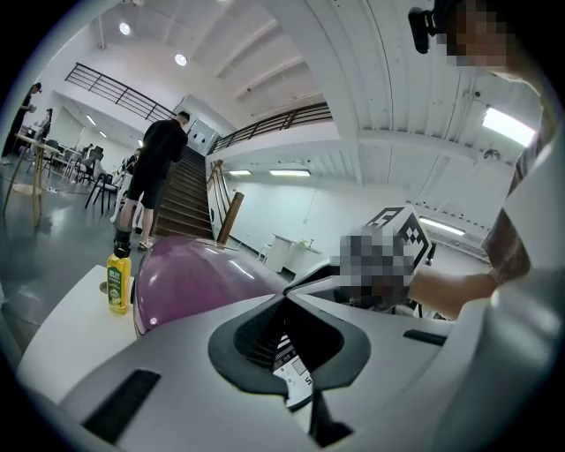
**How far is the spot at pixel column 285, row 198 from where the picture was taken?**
3.53m.

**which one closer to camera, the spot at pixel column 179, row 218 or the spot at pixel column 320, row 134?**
The spot at pixel column 320, row 134.

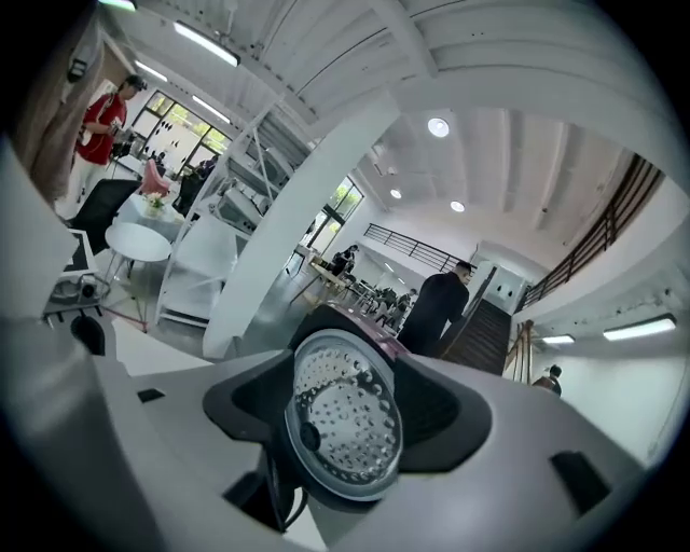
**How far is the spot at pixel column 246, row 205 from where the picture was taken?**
1.05m.

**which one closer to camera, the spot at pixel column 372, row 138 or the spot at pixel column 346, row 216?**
The spot at pixel column 372, row 138.

